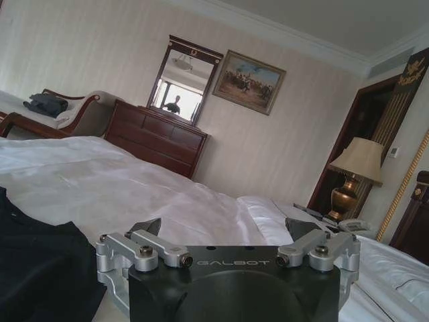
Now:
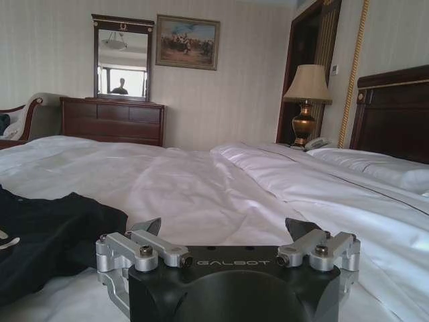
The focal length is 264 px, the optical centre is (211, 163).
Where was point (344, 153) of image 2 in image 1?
[383, 250]
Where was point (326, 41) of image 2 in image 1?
[391, 121]
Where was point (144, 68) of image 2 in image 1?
[201, 92]
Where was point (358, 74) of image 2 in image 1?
[421, 167]
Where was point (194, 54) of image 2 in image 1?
[251, 94]
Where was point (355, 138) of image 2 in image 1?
[400, 235]
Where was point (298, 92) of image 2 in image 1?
[347, 164]
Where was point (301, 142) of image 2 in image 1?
[335, 216]
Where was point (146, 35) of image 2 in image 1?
[212, 65]
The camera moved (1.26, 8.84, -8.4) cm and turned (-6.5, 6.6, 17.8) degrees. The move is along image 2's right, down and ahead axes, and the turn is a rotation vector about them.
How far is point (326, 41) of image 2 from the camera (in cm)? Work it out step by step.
In image 1: (391, 121)
Lens distortion: small
With the camera's turn undone = (391, 121) rotated by (6.5, -6.6, -17.8) degrees = (331, 46)
Shift in x = 331 − 326 = 5 px, too small to triangulate
Depth ≈ 248.0 cm
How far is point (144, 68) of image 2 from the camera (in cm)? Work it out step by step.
In image 1: (201, 92)
Lens distortion: small
With the camera's turn undone = (201, 92) rotated by (6.5, -6.6, -17.8) degrees = (142, 69)
Shift in x = 142 − 144 = -2 px, too small to triangulate
Depth ≈ 333.6 cm
